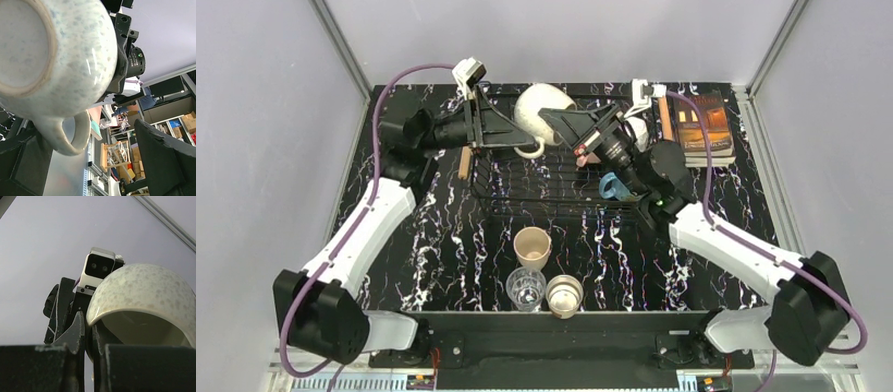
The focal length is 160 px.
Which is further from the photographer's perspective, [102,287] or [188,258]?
[188,258]

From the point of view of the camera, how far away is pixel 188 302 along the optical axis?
116 mm

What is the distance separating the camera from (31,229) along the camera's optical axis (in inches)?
27.19

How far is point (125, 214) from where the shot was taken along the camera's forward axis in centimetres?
72.4

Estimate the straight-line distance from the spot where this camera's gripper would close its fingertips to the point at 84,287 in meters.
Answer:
0.121

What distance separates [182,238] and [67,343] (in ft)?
2.692

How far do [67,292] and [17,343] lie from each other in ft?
2.070

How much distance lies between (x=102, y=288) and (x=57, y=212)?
692mm

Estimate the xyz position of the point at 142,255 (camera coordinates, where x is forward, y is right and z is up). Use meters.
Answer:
(0.743, 0.203, 0.175)

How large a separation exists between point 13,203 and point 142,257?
0.619 metres

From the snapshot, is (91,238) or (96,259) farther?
(91,238)

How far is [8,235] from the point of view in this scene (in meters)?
0.683

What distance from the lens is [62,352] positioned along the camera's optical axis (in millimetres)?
40

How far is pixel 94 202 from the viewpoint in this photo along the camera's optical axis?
709 mm

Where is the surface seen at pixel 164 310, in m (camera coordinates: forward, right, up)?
(0.102, 0.042, -0.010)

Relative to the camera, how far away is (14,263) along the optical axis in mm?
692

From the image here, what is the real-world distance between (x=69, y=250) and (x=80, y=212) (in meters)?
0.171

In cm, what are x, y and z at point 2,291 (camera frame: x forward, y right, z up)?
(69.5, -43.0, 1.2)

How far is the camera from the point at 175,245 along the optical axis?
2.472 ft

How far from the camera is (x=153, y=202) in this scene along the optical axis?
2.317 feet

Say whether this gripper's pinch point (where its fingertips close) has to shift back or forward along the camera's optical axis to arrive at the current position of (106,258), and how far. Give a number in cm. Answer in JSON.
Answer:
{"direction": "forward", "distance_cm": 9.8}

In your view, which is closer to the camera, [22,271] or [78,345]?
[78,345]

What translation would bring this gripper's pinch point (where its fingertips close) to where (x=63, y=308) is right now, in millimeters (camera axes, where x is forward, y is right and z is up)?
(67, -39, 1)

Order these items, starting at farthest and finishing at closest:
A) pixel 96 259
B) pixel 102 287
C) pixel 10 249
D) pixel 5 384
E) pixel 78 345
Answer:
pixel 10 249 > pixel 96 259 > pixel 102 287 > pixel 78 345 > pixel 5 384

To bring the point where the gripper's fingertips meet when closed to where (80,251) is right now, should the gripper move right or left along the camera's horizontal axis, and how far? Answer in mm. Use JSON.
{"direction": "left", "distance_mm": 72}

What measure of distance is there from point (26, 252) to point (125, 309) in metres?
0.706

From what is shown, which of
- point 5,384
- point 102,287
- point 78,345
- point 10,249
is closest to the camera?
point 5,384
